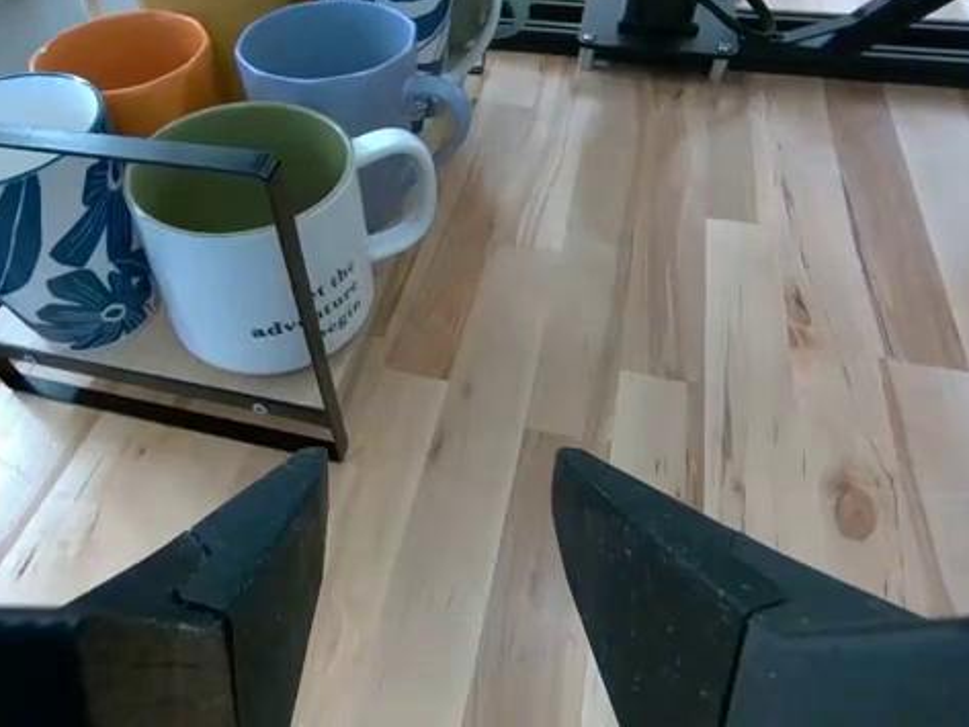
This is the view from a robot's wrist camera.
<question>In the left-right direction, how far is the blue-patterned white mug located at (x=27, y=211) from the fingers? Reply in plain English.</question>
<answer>The sideways correction needed to align the end effector with the blue-patterned white mug located at (x=27, y=211) is 0.151 meters to the left.</answer>
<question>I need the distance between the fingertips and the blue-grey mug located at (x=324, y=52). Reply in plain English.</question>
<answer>The gap between the jaw tips and the blue-grey mug located at (x=324, y=52) is about 0.307 meters.</answer>
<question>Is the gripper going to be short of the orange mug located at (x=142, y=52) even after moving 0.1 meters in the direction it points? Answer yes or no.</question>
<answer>Yes.</answer>
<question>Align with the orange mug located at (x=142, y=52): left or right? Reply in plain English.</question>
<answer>Relative to the gripper, the orange mug located at (x=142, y=52) is on the left.</answer>
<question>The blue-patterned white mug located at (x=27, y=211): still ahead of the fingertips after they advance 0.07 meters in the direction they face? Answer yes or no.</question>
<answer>Yes.</answer>
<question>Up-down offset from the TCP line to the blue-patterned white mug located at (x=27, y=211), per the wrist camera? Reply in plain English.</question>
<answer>In the tool frame, the up-or-down offset from the tool line to the blue-patterned white mug located at (x=27, y=211) is 0.024 meters up.</answer>
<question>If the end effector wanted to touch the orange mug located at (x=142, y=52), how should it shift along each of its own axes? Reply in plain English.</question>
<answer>The hand-frame displacement from the fingertips to the orange mug located at (x=142, y=52) is 0.144 meters to the left, 0.092 meters up and 0.292 meters forward.</answer>
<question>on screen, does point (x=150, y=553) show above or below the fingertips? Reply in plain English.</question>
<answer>Point (x=150, y=553) appears below the fingertips in the photo.</answer>
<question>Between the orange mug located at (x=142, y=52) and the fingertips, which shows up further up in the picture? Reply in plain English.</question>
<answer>The orange mug located at (x=142, y=52) is further up in the picture.</answer>
